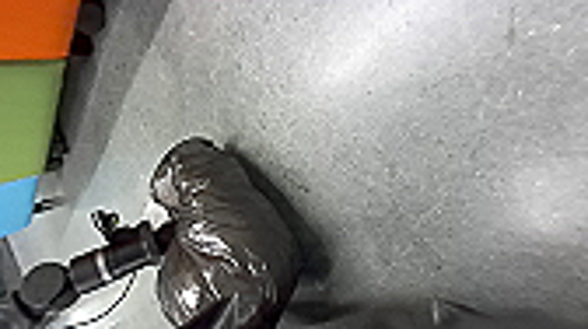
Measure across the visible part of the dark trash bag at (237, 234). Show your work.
True size: about 15.6 cm
Edges: (176, 234), (288, 234)
Apparent size = 288 - 176 = 112 px
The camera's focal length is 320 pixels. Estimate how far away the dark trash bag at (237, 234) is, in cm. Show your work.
Depth = focal length * true size / apparent size = 320 * 15.6 / 112 = 44.6 cm
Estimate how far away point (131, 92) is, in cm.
76.9
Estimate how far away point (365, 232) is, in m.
0.453
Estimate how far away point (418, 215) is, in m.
0.399
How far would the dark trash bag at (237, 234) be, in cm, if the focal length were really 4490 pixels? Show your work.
Depth = focal length * true size / apparent size = 4490 * 15.6 / 112 = 625.4 cm
